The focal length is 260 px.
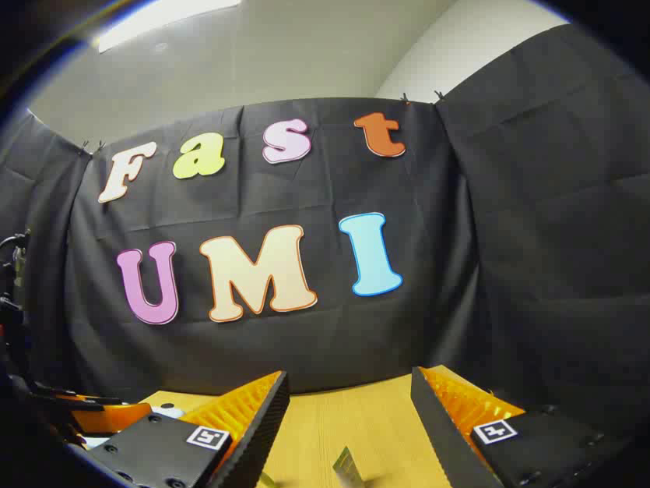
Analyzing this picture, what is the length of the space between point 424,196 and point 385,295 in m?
0.514

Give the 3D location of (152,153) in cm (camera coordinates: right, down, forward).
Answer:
(-84.5, -51.0, 92.6)

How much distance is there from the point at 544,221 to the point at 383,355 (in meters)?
0.810

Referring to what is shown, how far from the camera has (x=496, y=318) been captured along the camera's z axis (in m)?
0.819

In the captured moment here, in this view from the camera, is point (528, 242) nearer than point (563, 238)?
No

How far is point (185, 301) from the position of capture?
0.779 meters

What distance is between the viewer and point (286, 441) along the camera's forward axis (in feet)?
1.491

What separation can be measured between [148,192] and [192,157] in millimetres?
263

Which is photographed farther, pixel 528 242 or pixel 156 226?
pixel 156 226

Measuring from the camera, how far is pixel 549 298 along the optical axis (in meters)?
0.576

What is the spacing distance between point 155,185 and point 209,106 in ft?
8.840

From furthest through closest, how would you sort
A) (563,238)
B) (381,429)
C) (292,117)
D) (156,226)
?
(292,117), (156,226), (563,238), (381,429)

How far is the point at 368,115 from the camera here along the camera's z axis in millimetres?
1145

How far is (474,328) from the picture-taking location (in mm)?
871

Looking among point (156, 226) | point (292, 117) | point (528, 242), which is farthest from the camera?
point (292, 117)

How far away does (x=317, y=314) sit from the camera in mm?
809

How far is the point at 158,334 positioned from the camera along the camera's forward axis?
742 mm

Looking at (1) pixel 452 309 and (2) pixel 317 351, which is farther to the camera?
(1) pixel 452 309

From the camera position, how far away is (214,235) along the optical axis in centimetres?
86.3

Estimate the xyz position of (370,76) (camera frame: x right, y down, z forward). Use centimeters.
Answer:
(53.7, -266.0, 270.1)

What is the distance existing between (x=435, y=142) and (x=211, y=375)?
1.586 metres

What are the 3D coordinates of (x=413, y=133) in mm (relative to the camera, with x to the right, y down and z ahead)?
(448, -672, 1145)

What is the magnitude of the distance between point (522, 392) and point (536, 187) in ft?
3.009
